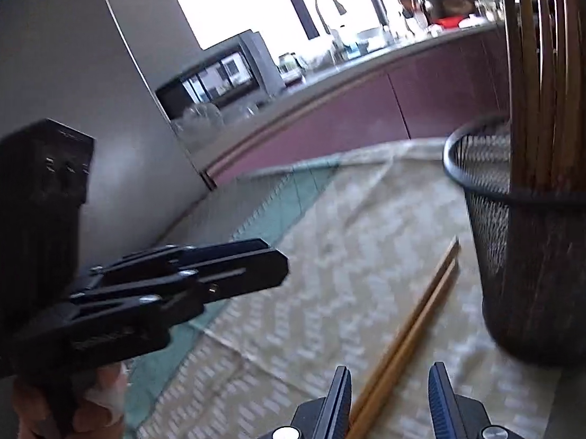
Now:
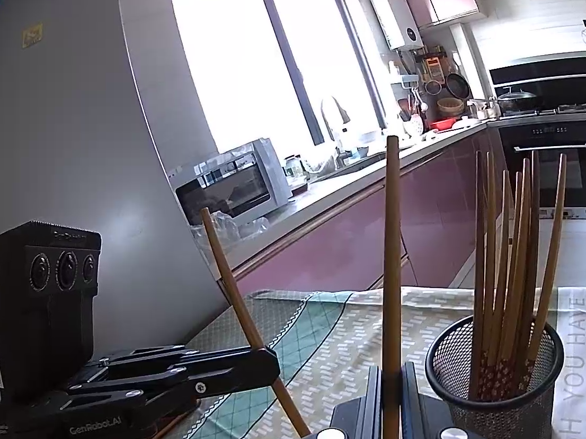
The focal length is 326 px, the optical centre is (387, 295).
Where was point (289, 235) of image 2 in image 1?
[281, 119]
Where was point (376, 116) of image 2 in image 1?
[377, 14]
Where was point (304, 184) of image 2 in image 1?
[298, 77]
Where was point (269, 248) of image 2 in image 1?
[258, 134]
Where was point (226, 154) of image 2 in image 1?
[210, 49]
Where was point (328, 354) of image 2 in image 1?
[314, 218]
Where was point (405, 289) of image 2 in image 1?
[409, 143]
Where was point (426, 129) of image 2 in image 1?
[431, 24]
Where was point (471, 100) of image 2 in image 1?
[479, 1]
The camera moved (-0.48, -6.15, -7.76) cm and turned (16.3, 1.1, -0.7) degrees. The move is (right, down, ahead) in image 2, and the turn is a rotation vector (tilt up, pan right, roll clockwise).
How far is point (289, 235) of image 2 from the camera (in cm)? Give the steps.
Match in image 1: (281, 119)
Lens distortion: too large to triangulate
Depth ≈ 85.6 cm
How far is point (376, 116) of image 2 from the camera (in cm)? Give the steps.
Match in image 1: (377, 14)
Lens distortion: too large to triangulate
Depth ≈ 219.0 cm
